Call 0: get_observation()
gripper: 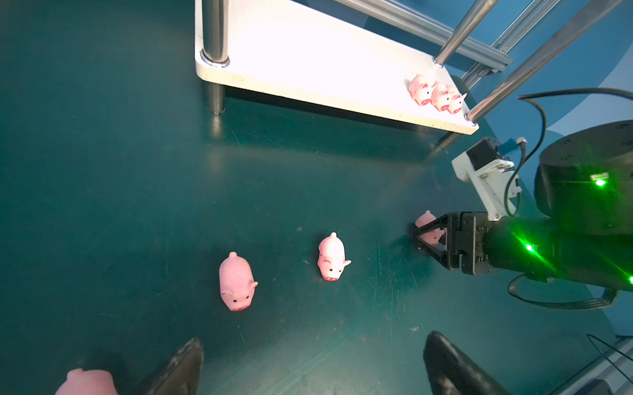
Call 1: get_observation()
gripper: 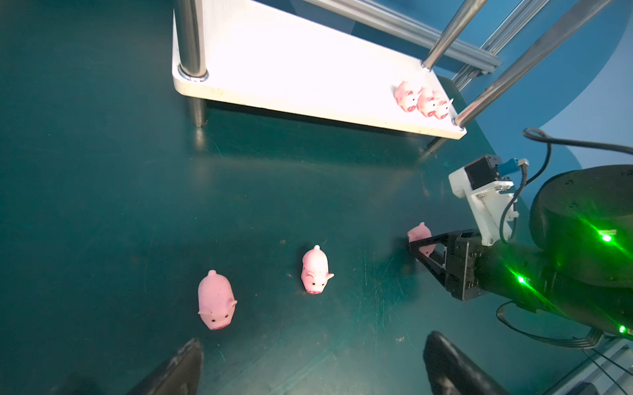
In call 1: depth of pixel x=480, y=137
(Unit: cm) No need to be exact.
61
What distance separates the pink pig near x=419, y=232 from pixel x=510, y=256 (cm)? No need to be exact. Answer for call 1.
12
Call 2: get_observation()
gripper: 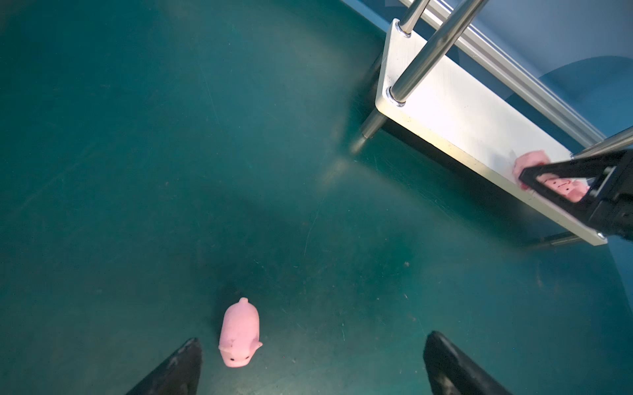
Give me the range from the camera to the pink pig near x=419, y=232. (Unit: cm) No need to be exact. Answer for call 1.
34
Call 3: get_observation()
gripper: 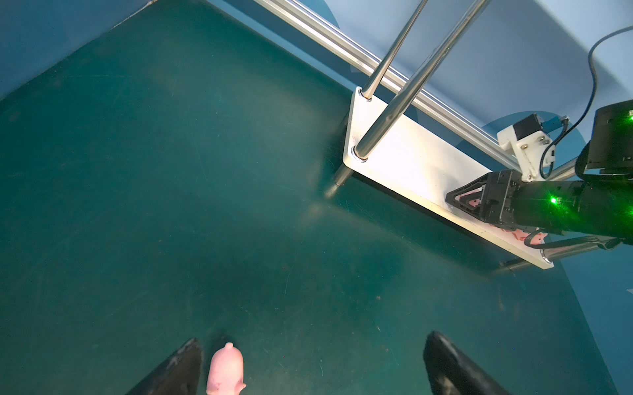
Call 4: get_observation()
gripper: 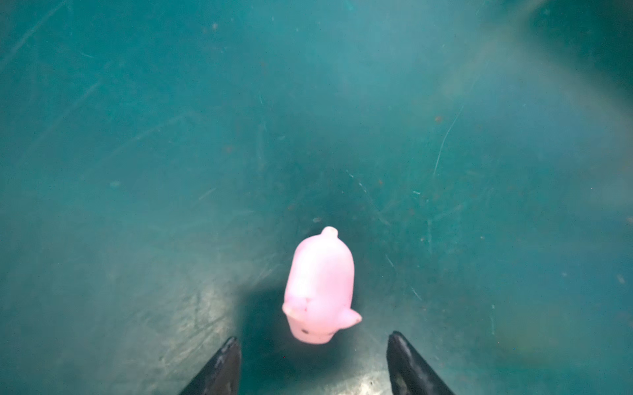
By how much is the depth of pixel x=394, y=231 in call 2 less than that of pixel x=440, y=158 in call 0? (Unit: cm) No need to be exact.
16
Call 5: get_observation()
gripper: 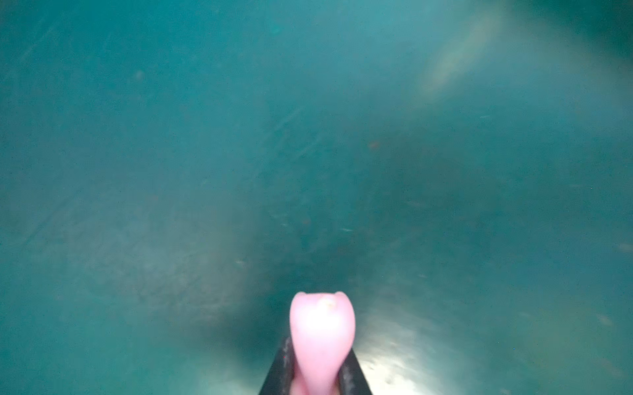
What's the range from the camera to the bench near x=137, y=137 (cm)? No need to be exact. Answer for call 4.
11
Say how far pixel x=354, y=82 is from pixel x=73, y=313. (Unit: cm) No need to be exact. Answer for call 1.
42
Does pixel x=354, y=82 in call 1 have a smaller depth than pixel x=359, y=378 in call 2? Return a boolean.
false
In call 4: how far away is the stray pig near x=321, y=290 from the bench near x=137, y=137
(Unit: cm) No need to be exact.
12
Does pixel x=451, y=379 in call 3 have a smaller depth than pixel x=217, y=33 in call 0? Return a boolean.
true
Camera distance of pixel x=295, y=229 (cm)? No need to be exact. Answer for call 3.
31
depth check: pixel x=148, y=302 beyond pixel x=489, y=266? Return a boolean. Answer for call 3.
false
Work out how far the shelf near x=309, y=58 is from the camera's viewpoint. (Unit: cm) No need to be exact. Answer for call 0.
31
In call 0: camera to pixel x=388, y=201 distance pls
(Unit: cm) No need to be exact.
35
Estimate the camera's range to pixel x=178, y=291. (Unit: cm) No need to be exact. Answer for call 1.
21
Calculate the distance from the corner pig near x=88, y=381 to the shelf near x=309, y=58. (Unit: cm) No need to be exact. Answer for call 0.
38
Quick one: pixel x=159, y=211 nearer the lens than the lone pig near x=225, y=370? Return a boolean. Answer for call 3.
false
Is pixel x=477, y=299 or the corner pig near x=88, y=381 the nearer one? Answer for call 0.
corner pig near x=88, y=381
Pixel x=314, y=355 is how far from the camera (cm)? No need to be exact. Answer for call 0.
23
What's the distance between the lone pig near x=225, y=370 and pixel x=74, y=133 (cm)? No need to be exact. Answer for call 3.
29
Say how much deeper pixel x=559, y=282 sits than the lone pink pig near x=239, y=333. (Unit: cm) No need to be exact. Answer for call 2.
24
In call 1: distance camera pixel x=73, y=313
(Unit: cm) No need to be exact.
18
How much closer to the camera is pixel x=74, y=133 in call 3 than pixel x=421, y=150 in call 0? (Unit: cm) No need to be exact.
20
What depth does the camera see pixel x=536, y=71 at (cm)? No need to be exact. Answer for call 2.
46
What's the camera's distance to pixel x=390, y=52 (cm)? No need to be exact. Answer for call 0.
42
